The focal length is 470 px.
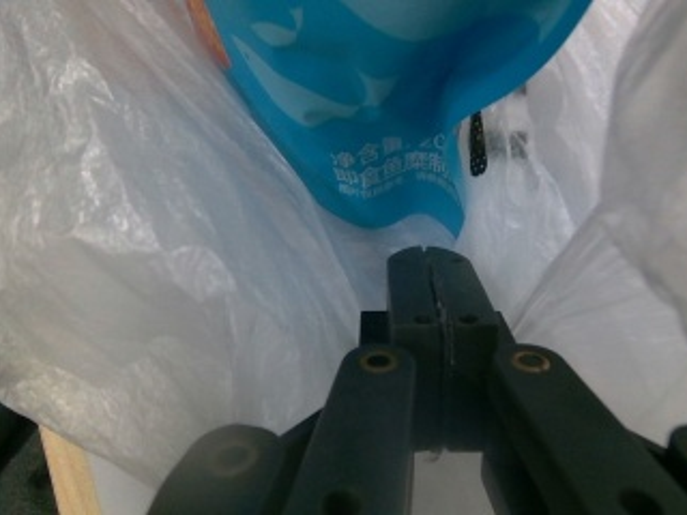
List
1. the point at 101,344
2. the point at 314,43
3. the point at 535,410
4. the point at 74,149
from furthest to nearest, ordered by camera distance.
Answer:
the point at 74,149 → the point at 101,344 → the point at 314,43 → the point at 535,410

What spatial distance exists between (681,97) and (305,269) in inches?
5.80

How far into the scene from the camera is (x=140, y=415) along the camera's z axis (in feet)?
0.370

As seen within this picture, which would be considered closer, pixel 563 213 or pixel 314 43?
pixel 314 43

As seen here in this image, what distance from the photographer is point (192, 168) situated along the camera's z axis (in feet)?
0.477

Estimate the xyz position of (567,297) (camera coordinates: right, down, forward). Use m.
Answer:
(0.062, 0.011, 0.123)

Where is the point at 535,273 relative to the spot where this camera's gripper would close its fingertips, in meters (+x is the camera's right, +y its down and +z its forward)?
(0.034, -0.002, 0.013)

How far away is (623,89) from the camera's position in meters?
0.156

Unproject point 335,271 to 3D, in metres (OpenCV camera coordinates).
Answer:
(-0.002, 0.004, 0.126)

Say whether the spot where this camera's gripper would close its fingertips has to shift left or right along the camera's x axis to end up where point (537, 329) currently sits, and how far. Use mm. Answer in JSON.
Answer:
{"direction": "right", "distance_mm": 32}

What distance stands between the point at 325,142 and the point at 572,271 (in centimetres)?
8.4

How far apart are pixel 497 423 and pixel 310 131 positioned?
0.057 m

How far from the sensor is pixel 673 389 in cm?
11.4

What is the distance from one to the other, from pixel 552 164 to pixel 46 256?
15.2cm

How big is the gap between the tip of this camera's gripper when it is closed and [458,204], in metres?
0.023

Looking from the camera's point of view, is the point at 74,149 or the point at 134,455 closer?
the point at 134,455

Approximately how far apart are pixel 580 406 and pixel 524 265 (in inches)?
2.86

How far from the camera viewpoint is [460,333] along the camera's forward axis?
7.8cm

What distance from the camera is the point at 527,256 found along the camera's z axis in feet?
0.416

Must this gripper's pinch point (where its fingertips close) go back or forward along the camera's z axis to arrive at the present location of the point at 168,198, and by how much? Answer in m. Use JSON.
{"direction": "forward", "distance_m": 0.028}

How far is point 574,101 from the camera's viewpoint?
0.499 feet

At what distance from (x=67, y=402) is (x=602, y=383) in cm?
13.2

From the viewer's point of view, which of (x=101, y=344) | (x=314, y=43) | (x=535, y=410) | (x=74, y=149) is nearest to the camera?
(x=535, y=410)

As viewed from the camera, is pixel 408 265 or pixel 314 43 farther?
pixel 408 265

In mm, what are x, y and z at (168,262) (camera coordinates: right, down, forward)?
(-46, 1, 127)

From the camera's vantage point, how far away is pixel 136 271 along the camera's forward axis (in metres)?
0.128

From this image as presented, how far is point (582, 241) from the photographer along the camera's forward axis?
0.131 m
